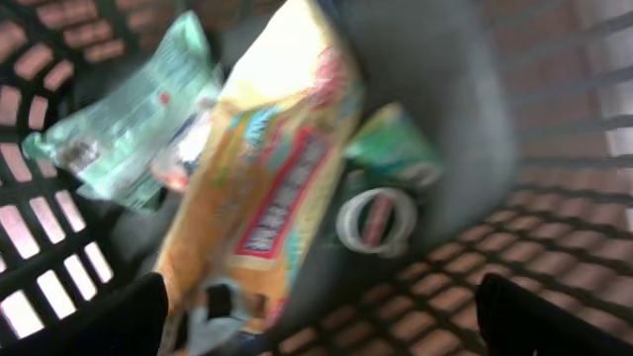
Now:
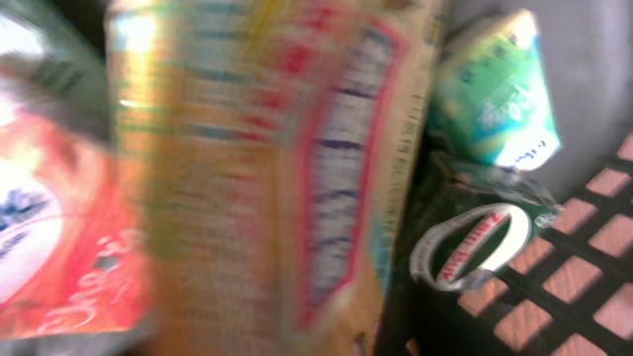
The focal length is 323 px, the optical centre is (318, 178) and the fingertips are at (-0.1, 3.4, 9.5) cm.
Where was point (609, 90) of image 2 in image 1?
[498, 164]
